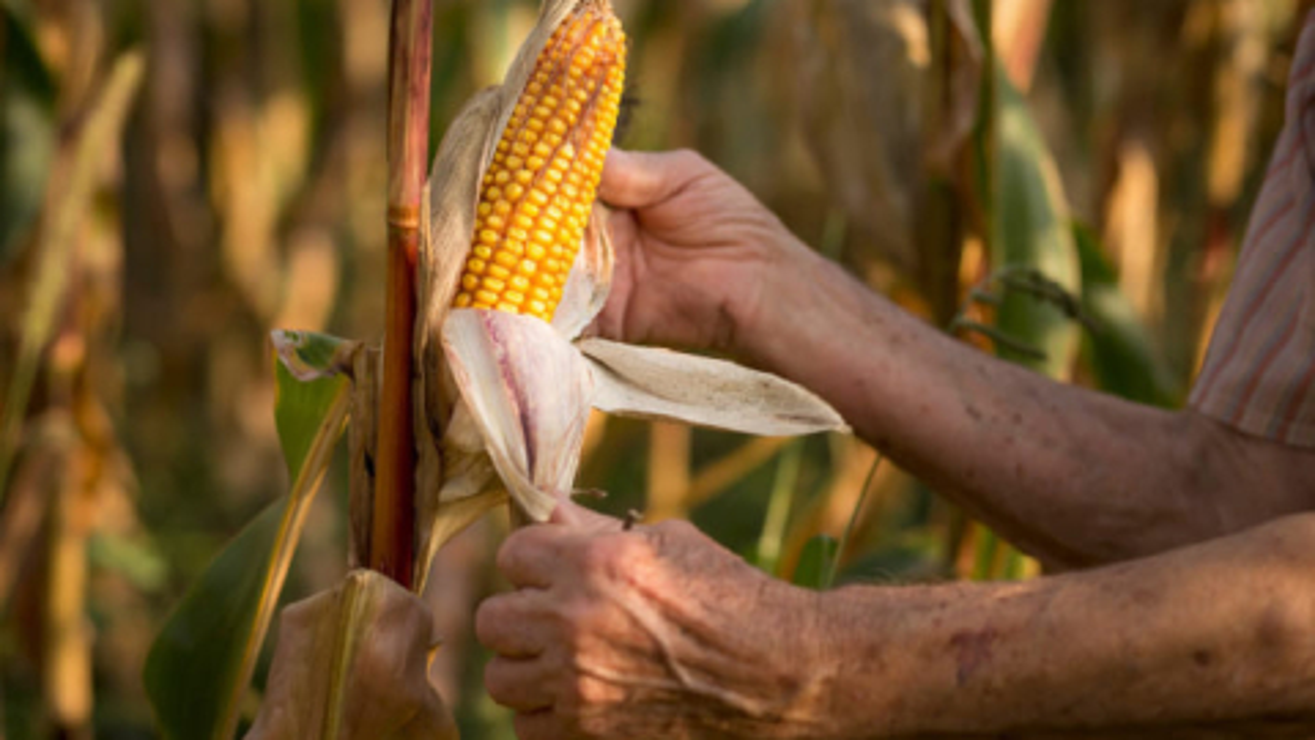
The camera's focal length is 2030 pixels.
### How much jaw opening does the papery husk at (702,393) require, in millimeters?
That'd be about 25 millimeters.

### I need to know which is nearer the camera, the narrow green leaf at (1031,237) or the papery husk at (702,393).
I'd say the papery husk.

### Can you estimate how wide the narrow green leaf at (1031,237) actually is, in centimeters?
4.0 centimeters or so.

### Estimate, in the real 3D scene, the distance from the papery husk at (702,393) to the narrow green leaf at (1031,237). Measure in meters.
Around 0.328 meters.

